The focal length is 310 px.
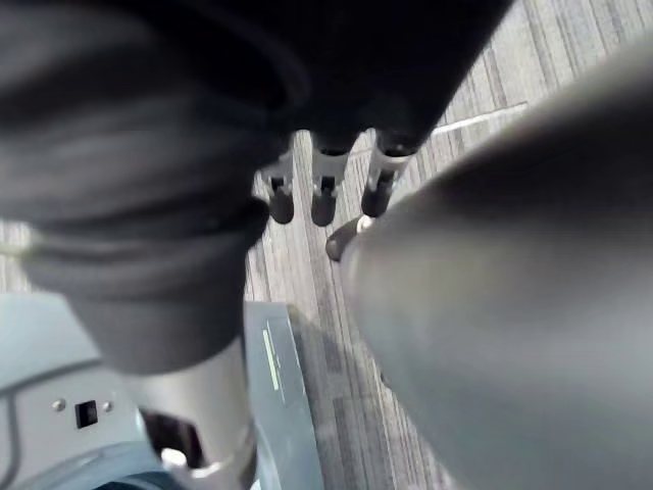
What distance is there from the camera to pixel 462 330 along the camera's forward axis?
0.092 m

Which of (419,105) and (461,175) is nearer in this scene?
(419,105)

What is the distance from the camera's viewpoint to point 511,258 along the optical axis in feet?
0.279

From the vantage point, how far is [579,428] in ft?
0.230

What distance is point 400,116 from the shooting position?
0.084 metres

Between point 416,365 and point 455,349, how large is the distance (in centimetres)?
2.1

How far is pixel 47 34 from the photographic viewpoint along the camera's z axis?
0.031 m

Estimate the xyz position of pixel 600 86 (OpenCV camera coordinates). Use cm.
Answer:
(10.7, -6.5, 11.5)

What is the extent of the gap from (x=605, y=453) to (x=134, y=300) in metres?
0.103

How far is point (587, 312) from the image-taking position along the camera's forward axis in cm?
6.7

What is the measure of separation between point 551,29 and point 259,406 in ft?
2.403

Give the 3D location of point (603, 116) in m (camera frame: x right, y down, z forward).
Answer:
(0.080, -0.039, 0.085)

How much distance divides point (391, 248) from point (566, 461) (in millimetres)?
88

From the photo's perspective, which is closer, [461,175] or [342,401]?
[461,175]

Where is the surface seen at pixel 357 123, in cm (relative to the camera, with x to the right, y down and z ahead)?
(1.0, -3.5, 8.1)

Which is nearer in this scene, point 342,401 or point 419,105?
point 419,105

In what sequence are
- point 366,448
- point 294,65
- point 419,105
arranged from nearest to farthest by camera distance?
point 294,65, point 419,105, point 366,448

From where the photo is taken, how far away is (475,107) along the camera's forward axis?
524mm

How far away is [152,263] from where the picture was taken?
0.157ft

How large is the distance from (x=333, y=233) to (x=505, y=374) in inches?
19.83

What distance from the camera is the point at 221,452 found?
0.242ft

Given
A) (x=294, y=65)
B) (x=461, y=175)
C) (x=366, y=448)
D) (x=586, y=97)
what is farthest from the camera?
(x=366, y=448)

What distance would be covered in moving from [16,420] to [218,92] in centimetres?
24.4
